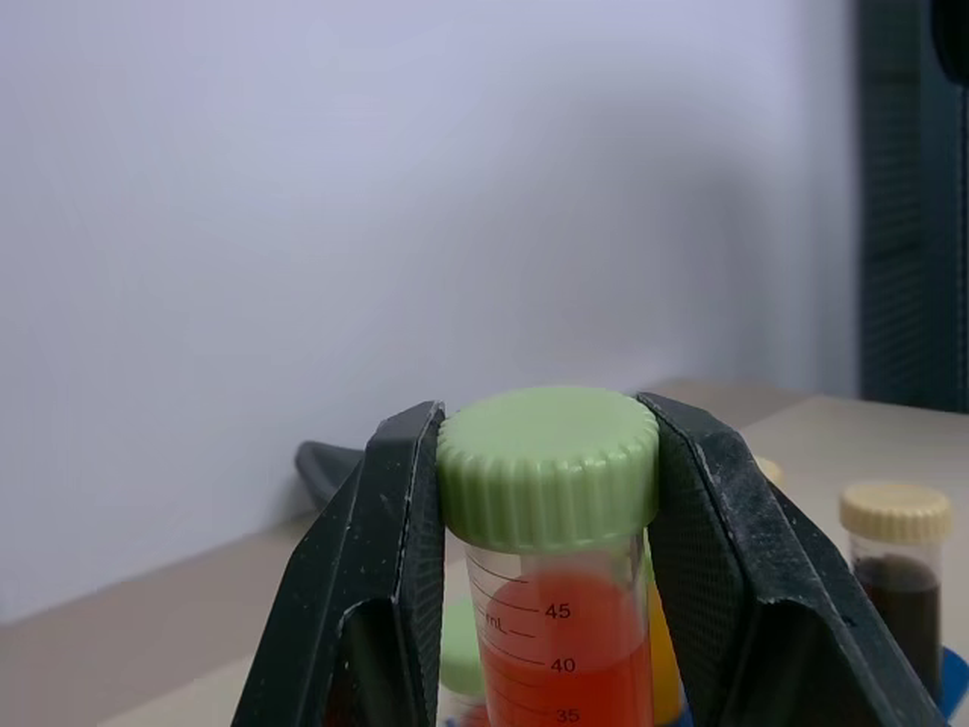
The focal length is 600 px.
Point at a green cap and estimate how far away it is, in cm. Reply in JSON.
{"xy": [547, 470], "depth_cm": 7.3}
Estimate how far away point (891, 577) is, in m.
0.22
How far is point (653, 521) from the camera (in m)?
0.09
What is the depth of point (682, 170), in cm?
81.9
